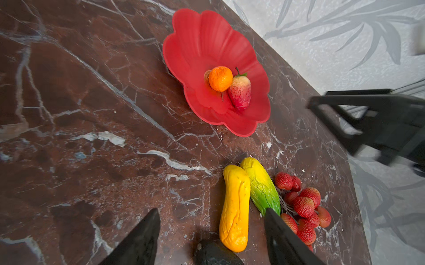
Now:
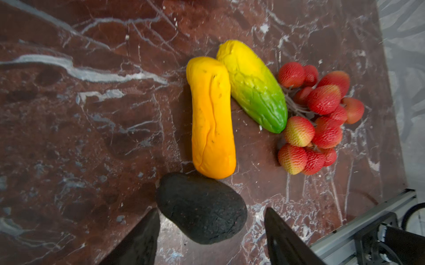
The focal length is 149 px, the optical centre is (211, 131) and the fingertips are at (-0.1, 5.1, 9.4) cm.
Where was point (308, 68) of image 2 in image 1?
[295, 179]
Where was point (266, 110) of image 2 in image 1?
[267, 206]
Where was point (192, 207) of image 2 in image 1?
out of view
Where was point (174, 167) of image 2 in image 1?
[205, 234]
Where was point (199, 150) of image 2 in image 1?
[227, 227]
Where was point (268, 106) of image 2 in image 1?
[269, 204]
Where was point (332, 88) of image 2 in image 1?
[309, 201]
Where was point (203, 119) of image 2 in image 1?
[233, 207]
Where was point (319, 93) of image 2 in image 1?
[301, 202]
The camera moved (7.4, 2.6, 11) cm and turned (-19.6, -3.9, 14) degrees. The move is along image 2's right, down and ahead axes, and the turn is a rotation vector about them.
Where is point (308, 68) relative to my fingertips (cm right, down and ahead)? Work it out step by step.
Same point in image 1: (295, 179)
Lens distortion: small, but non-square pixels can throw off triangulation
Depth ≈ 24.1 cm
Right of the camera ≈ 15.7 cm
Down from the camera ≈ -9.6 cm
Offset = (right, down, depth) − fingertips = (15.7, -9.6, 24.1) − (-0.1, 5.1, 9.4) = (15.8, -14.7, 14.7) cm
Between the fingers? no
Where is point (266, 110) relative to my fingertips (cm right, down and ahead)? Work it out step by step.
Same point in image 1: (267, 206)
Lens distortion: small, but non-square pixels can throw off triangulation
Depth ≈ 18.4 cm
Right of the camera ≈ 6.7 cm
Down from the camera ≈ -2.4 cm
Offset = (right, down, depth) − fingertips = (6.7, -2.4, 18.4) − (-0.1, 5.1, 9.4) = (6.8, -7.5, 9.0) cm
Between the fingers? no
